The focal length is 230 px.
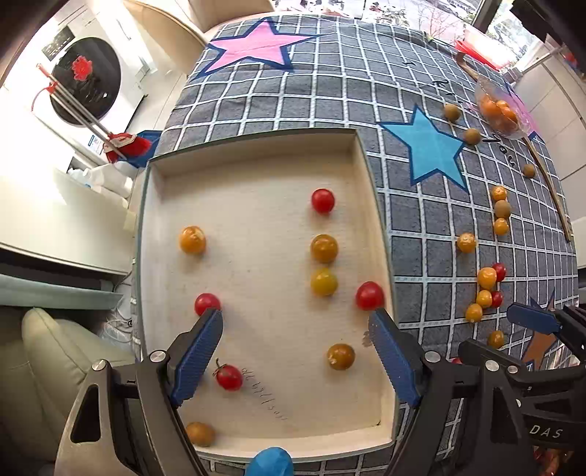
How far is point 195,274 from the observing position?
19.4cm

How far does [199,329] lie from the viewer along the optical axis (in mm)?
86

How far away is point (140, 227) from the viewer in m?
0.172

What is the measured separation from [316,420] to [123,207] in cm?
97.4

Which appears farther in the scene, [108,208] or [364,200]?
[108,208]

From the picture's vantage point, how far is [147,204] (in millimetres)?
184

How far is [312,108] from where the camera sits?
0.759ft

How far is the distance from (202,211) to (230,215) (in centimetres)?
3.1

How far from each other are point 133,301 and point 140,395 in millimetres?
195

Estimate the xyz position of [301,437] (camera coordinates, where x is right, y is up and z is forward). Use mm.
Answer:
(7, -180, 162)

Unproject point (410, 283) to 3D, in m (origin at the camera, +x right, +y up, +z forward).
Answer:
(0.108, -0.032, 0.191)

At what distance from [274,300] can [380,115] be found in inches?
9.61

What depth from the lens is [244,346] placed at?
7.08 inches

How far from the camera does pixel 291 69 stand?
249 millimetres

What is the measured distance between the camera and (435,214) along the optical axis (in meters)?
0.203

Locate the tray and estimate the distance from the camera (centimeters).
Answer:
(256, 176), 21.1 centimeters

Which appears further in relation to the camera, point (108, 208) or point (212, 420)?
point (108, 208)

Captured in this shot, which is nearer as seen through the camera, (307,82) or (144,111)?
(307,82)
